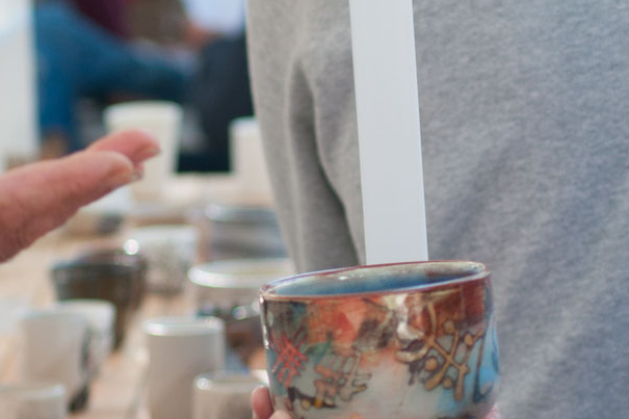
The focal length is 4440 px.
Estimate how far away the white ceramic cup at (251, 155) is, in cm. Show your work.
Edge pixels: (239, 119), (256, 203)
True size ≈ 10.0 cm
Size in pixels = √((256 − 239)² + (203 − 119)²) = 86 px
Distance = focal length × true size ÷ size in pixels = 4440 × 10.0 ÷ 86 = 516.3 cm
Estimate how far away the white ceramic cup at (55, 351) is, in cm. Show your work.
Edge pixels: (69, 306), (70, 410)
True size ≈ 8.6 cm
Size in pixels = √((70 − 69)² + (410 − 306)²) = 104 px
Distance = focal length × true size ÷ size in pixels = 4440 × 8.6 ÷ 104 = 367.2 cm
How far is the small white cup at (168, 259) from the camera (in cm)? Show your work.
Edge pixels: (164, 224), (164, 294)
True size ≈ 7.0 cm
Size in pixels = 294 − 224 = 70 px
Distance = focal length × true size ÷ size in pixels = 4440 × 7.0 ÷ 70 = 444.0 cm
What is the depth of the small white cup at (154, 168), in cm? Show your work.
Edge pixels: (142, 101), (142, 199)
True size ≈ 11.9 cm
Size in pixels = 199 − 101 = 98 px
Distance = focal length × true size ÷ size in pixels = 4440 × 11.9 ÷ 98 = 539.1 cm
